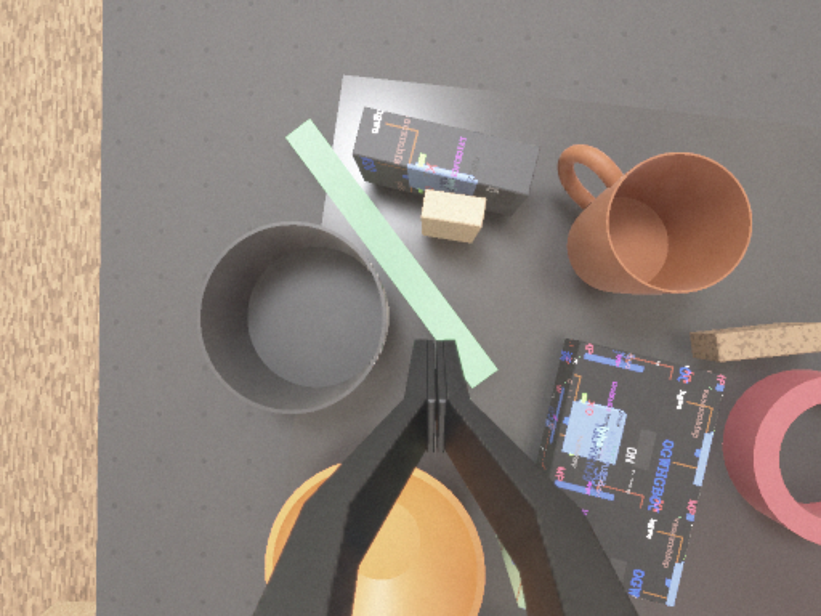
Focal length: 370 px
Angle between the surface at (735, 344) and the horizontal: 0°
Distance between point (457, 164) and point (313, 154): 11 centimeters
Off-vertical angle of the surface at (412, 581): 57°
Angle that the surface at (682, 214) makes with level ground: 85°
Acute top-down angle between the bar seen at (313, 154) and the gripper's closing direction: 53°
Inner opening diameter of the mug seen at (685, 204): 7 centimeters
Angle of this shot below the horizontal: 87°
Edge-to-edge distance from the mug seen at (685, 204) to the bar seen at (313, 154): 8 centimeters
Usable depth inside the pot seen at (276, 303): 5 centimeters
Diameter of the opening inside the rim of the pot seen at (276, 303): 11 centimeters
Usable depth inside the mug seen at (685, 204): 6 centimeters
